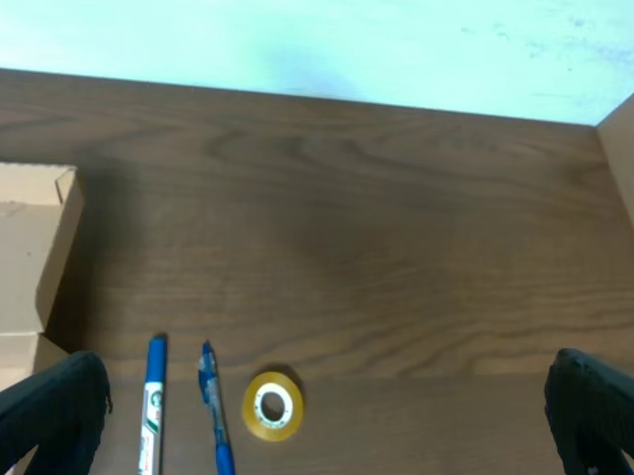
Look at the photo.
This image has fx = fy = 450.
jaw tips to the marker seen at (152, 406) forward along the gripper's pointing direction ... 21.1 centimetres
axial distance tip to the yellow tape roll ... 21.0 centimetres
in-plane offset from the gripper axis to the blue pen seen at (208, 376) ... 10.7 centimetres left, then 22.8 centimetres down
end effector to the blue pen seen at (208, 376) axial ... 24.3 centimetres
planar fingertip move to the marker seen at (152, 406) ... 14.7 centimetres left, then 23.1 centimetres down
